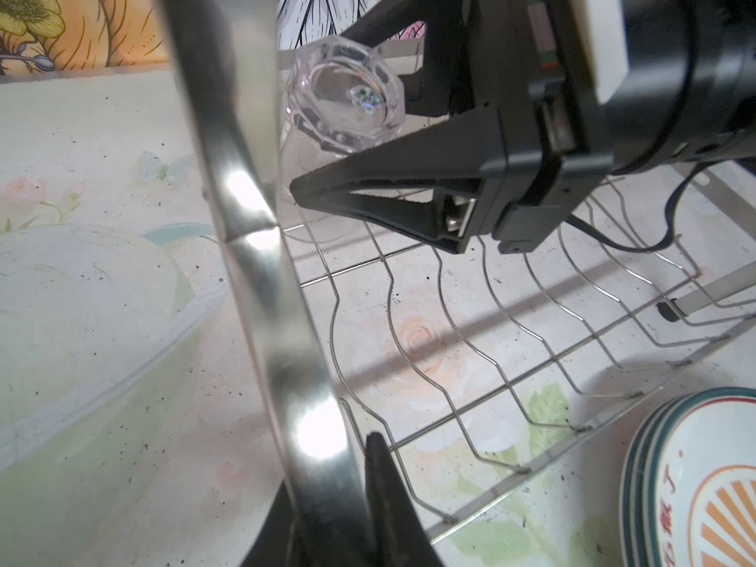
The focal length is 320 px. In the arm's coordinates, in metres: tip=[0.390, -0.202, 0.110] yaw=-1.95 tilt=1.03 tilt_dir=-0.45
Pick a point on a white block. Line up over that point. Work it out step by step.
White block: at (601, 48)
Where the gripper would land: (339, 457)
Error right in the picture ≈ 0.069 m
Error up in the picture ≈ 0.095 m
Picture right, in the arm's axes = (cos(yaw), sin(yaw)) = (cos(-1.95), sin(-1.95)) = (-0.370, -0.929)
Picture up, in the arm's axes = (-sin(yaw), cos(yaw)) = (0.929, -0.370)
Move = error right · picture right + error up · picture up = 0.069 · (-0.370, -0.929) + 0.095 · (0.929, -0.370) = (0.063, -0.099) m
Goal = tip + move = (0.390, -0.202) + (0.063, -0.099) = (0.453, -0.301) m
Length of the move = √(0.063² + (-0.099)²) = 0.117 m
Already lined up (within 0.02 m)? 0.117 ≥ 0.02, so no
